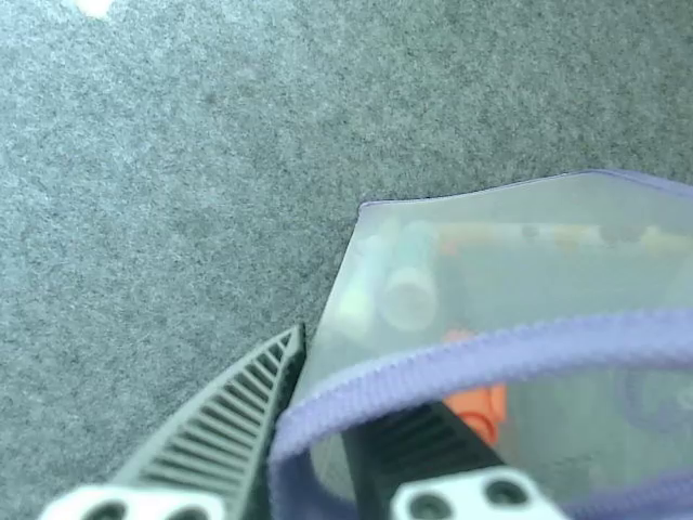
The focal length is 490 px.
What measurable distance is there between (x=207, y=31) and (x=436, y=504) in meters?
0.257

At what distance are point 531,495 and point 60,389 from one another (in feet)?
0.771

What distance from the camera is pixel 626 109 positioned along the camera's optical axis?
317 mm

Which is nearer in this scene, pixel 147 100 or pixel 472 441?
pixel 472 441

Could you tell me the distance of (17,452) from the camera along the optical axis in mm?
233

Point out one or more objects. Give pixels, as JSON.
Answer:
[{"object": "pouch", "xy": [520, 272]}]

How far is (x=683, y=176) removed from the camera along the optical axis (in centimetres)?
32.5

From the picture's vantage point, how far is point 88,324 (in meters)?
0.242

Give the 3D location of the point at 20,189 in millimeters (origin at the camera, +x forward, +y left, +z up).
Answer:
(238, 158, 34)

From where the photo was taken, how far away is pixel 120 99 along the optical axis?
249 millimetres

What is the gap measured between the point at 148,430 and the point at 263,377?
0.169 meters

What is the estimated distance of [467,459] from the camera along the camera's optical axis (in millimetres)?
85

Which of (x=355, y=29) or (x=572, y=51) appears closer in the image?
(x=355, y=29)

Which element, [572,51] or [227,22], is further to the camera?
[572,51]

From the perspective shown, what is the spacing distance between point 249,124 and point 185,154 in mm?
37

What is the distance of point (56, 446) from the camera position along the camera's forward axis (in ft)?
0.777

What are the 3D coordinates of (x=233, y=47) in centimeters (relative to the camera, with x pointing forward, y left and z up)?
(26.2, 6.0, 11.3)

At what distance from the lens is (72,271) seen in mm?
242
